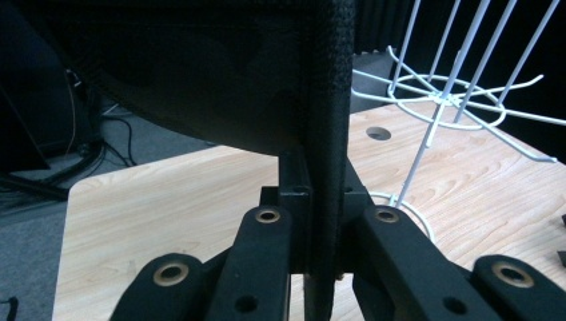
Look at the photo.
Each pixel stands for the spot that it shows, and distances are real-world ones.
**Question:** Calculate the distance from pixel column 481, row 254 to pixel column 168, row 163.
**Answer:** 48.0 centimetres.

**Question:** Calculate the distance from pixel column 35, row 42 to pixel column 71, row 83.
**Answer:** 17.3 centimetres.

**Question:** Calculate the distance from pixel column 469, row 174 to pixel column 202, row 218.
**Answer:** 44.2 centimetres.

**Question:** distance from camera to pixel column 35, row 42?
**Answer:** 100.9 centimetres.

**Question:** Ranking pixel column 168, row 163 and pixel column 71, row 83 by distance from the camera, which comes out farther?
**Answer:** Pixel column 71, row 83.

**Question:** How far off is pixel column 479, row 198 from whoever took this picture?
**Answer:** 44.6 centimetres.

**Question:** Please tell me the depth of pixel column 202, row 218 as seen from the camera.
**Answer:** 40.3 centimetres.

